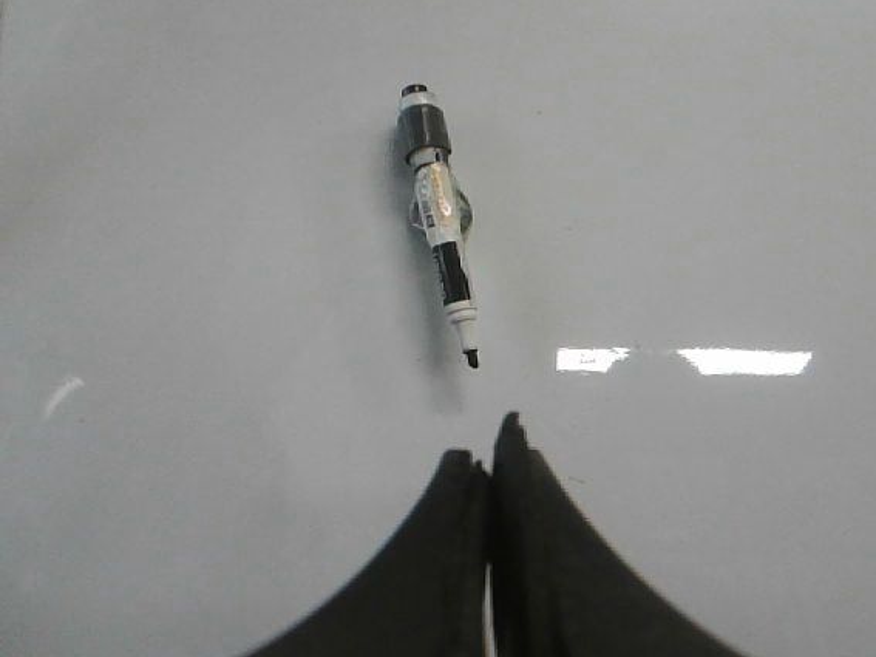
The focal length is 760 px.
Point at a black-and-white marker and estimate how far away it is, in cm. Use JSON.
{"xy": [441, 218], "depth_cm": 35.5}
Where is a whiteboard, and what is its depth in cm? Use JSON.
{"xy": [804, 166], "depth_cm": 37.8}
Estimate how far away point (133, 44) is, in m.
0.398
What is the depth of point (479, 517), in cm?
10.7
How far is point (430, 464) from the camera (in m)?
0.363
